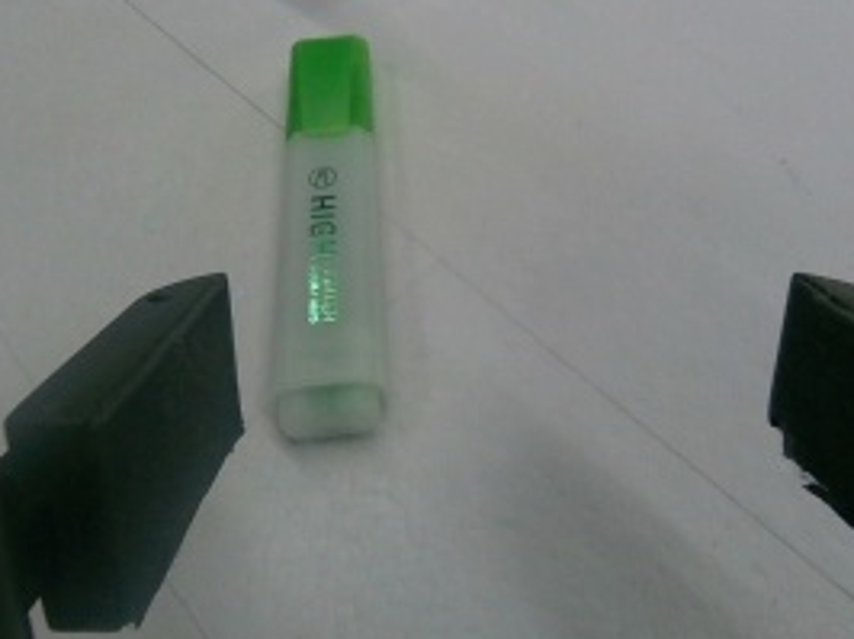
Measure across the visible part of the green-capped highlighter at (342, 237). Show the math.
Physical size ≈ 2.3 cm
Edges: (280, 237), (377, 237)
Size in the image = 377 - 280 = 97 px
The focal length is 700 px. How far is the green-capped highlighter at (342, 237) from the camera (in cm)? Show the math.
Distance from the camera = focal length · physical size / size in the image = 700 · 2.3 / 97 = 16.6 cm
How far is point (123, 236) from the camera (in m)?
0.189
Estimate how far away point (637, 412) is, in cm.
15.5
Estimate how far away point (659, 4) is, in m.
0.231
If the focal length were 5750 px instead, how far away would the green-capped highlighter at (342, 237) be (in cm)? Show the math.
Distance from the camera = focal length · physical size / size in the image = 5750 · 2.3 / 97 = 136.3 cm
